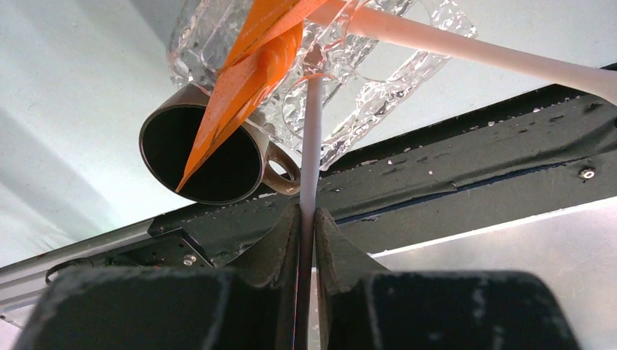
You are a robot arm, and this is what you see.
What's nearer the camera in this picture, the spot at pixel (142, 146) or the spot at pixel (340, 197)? The spot at pixel (142, 146) sits closer.
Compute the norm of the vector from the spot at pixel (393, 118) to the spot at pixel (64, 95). They're about 267 millimeters apart.
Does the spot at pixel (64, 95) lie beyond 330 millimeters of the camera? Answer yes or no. no
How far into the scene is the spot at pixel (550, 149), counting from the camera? 256 millimeters.
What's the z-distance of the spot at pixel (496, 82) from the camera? I'd say 228 millimeters.
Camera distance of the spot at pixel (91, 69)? 236 millimeters or so.
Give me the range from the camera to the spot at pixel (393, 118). The camera is 250 millimeters from the spot at pixel (393, 118).
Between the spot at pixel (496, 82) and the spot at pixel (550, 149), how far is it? Approximately 82 millimeters.
